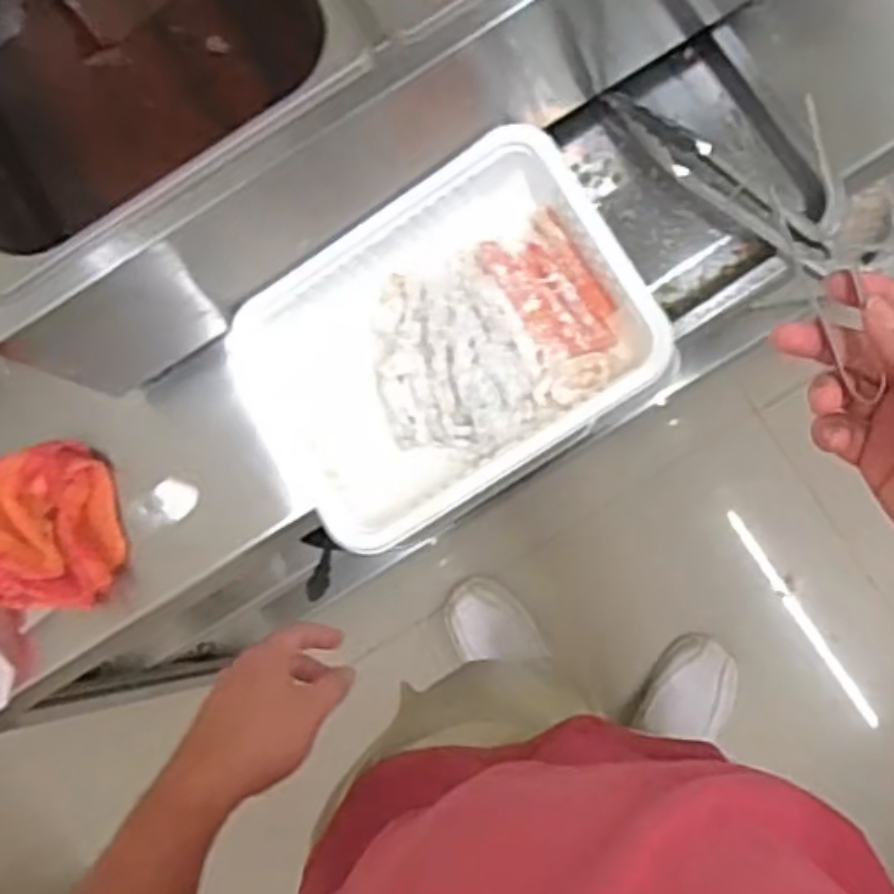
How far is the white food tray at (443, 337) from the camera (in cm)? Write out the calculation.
Edge pixels: (271, 456), (607, 222)
Physical size ≈ 27.7 cm
Size in the image = sqrt((607 - 271)^2 + (456 - 222)^2) = 409 px
Focal length ≈ 980 px
Distance = focal length * physical size / size in the image = 980 * 27.7 / 409 = 66.4 cm
